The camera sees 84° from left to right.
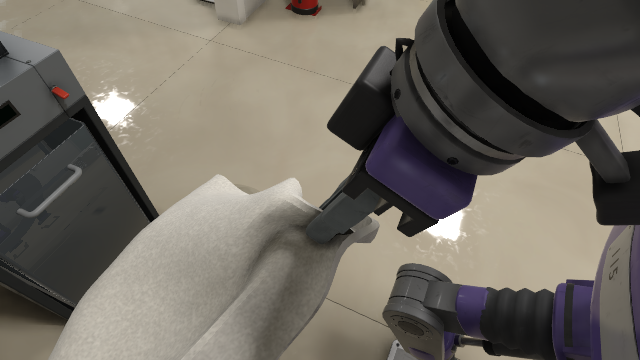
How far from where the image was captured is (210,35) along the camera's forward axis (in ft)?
5.770

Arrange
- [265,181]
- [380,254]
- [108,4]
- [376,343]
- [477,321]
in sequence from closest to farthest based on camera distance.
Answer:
1. [477,321]
2. [376,343]
3. [380,254]
4. [265,181]
5. [108,4]

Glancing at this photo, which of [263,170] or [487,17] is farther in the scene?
[263,170]

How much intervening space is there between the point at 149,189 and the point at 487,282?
109.8 centimetres

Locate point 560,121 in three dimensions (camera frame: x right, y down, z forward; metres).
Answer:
(0.078, -0.019, 0.114)

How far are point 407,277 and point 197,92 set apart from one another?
123.9 centimetres

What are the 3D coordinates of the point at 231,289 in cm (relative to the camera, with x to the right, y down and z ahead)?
(-6.5, 8.0, 25.9)

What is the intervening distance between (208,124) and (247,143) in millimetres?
189

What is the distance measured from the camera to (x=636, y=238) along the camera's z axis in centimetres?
30.4

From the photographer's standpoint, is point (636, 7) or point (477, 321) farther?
point (477, 321)

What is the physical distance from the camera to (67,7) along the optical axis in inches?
73.67

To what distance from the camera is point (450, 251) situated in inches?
42.54

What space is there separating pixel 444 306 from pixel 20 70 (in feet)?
2.571

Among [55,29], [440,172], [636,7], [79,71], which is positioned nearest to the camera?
[636,7]

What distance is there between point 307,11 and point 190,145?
1.052 m

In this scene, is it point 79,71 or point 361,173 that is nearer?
point 361,173

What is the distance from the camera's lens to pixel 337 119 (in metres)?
0.160

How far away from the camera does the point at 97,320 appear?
27.9 cm

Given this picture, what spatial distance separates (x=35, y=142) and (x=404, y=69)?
755 mm

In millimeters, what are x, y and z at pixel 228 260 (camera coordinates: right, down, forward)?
(-68, 60, 263)

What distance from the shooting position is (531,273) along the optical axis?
3.432 feet

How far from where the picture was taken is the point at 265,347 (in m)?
0.223

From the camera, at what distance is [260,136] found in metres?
1.347
